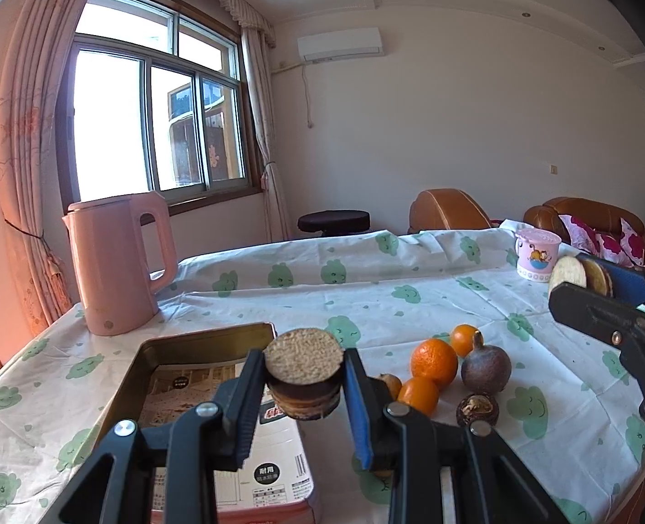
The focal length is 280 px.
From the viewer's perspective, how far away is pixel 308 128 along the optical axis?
2453 mm

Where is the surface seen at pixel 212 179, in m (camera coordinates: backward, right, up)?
(-1.822, -0.776, 0.605)

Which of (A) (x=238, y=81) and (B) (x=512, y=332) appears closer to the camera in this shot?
(B) (x=512, y=332)

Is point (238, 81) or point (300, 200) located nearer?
point (238, 81)

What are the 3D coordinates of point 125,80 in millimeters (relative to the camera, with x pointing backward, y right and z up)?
(-993, -1036, 1035)

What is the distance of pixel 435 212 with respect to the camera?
1.48 m

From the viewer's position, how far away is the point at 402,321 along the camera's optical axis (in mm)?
346

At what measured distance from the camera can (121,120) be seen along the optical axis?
103.8cm

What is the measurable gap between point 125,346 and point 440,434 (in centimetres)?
40.3

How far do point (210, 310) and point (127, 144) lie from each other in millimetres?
1303

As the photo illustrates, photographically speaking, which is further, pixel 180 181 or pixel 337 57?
pixel 337 57

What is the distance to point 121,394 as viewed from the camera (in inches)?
6.71

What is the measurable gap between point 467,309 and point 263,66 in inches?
104.90

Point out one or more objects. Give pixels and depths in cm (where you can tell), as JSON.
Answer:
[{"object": "open tin box", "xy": [202, 367], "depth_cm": 27.0}, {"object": "pink cartoon cup", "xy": [536, 255], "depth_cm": 40.6}, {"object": "pink kettle", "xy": [117, 262], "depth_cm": 34.1}, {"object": "dark wrinkled fruit", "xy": [477, 410], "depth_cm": 16.7}, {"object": "small brown fruit", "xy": [391, 382]}, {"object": "table", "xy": [425, 294], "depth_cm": 41.4}]

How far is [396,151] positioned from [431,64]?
101.2cm

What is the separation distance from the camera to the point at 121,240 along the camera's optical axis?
1.120 ft

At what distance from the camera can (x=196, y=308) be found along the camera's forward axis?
0.41 metres

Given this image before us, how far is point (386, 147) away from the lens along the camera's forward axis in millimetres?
2377
